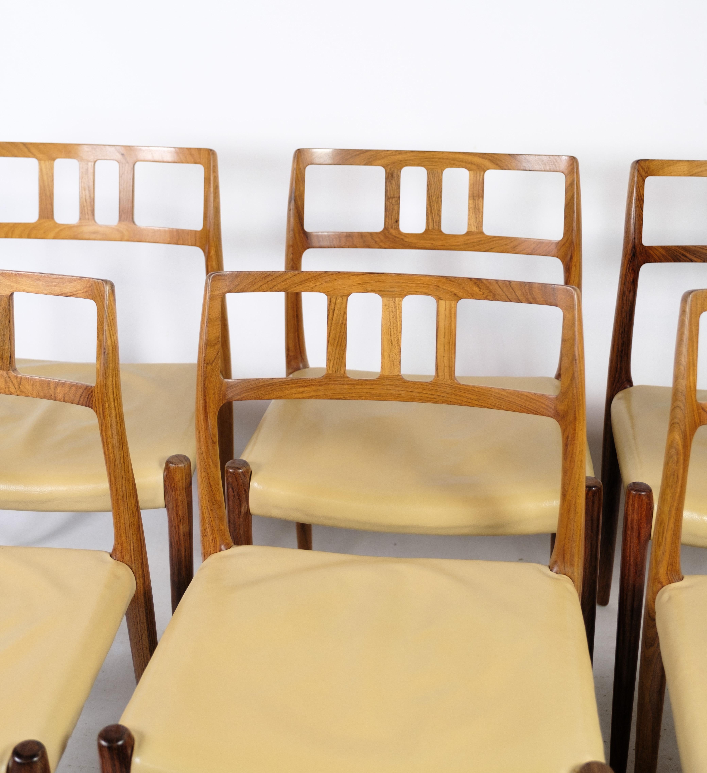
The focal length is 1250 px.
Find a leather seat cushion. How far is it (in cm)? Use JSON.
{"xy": [409, 464], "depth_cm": 173.9}
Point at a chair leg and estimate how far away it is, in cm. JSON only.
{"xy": [590, 556], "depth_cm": 173.0}
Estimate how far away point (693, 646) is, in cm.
142.1
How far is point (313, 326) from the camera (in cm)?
242.7
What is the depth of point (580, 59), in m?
2.151
